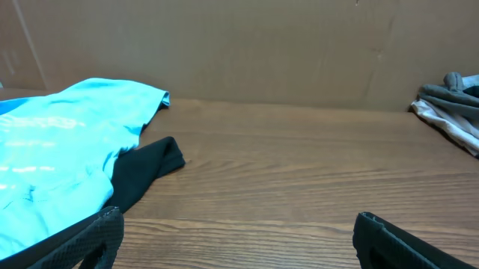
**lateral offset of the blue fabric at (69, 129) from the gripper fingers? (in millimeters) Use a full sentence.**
Lining my fingers up with the blue fabric at (69, 129) takes a sideways move of 286 millimeters left.

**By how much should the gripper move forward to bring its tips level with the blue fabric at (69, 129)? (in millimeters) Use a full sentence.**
Looking down the gripper's axis, the fingertips are behind the blue fabric at (69, 129) by 293 millimeters.

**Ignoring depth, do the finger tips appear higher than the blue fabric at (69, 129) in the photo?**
No.

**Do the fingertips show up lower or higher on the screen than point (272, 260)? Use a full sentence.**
In the camera image, the fingertips appear higher than point (272, 260).

